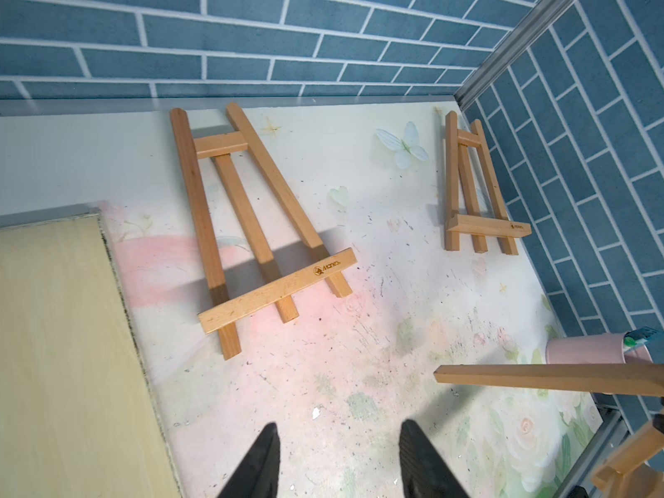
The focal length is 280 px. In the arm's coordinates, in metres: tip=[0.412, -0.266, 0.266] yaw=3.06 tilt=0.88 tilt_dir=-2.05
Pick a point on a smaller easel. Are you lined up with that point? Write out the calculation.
Smaller easel: pixel (279, 287)
Going straight down, the gripper lands at: (243, 385)
Gap right in the image ≈ 0.022 m
Gap up in the image ≈ 0.097 m
Image right, in the arm's axes = (cos(yaw), sin(yaw)) = (cos(3.06), sin(3.06)) = (-0.997, 0.082)
Image up, in the arm's axes = (-sin(yaw), cos(yaw)) = (-0.082, -0.997)
Move = gap right · image right + gap up · image up = 0.022 · (-0.997, 0.082) + 0.097 · (-0.082, -0.997) = (-0.030, -0.095) m
New position = tip + move = (0.412, -0.266) + (-0.030, -0.095) = (0.382, -0.361) m
Distance to move = √((-0.030)² + (-0.095)²) = 0.100 m
Lined up (within 0.02 m)? 0.100 ≥ 0.02, so no
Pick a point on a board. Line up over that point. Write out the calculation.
Board: pixel (37, 345)
Going straight down, the gripper lands at: (243, 385)
Gap right in the image ≈ -0.179 m
Gap up in the image ≈ 0.037 m
Image right, in the arm's axes = (cos(yaw), sin(yaw)) = (cos(3.06), sin(3.06)) = (-0.997, 0.082)
Image up, in the arm's axes = (-sin(yaw), cos(yaw)) = (-0.082, -0.997)
Move = gap right · image right + gap up · image up = -0.179 · (-0.997, 0.082) + 0.037 · (-0.082, -0.997) = (0.175, -0.052) m
New position = tip + move = (0.412, -0.266) + (0.175, -0.052) = (0.587, -0.318) m
Distance to move = √(0.175² + (-0.052)²) = 0.183 m
Lined up already (within 0.02 m)? 0.183 ≥ 0.02, so no
